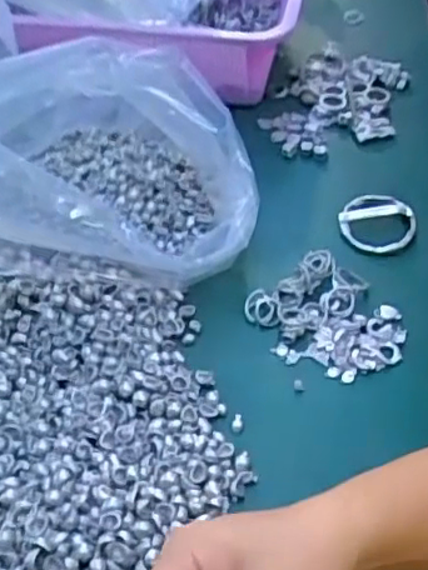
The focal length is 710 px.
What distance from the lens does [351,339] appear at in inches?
18.57

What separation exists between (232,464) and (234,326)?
11.8 centimetres

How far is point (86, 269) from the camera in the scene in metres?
0.505

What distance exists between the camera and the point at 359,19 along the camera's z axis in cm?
75.5

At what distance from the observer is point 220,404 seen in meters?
0.446

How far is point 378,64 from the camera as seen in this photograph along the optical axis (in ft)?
2.259

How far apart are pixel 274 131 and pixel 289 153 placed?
3.0cm

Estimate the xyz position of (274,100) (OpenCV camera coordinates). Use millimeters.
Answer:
(57, -163, 678)

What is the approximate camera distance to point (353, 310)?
490 millimetres

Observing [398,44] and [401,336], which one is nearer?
[401,336]

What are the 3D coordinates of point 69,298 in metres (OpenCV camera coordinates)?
(-0.094, 0.011, 0.491)

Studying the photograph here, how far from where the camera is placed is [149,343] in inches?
18.75

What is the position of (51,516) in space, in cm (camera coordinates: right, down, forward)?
(-8.7, 12.5, 38.0)

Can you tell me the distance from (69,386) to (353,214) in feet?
0.824

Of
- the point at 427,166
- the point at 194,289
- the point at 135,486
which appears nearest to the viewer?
the point at 135,486

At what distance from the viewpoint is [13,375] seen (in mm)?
470

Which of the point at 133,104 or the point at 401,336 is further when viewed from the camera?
the point at 133,104

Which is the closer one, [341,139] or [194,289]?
[194,289]

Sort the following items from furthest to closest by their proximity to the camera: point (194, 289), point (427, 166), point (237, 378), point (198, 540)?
point (427, 166), point (194, 289), point (237, 378), point (198, 540)

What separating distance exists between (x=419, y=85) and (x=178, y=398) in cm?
40.3

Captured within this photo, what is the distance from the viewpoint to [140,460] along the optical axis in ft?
1.348

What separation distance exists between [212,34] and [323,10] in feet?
0.691

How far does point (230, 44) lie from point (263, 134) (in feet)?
0.246
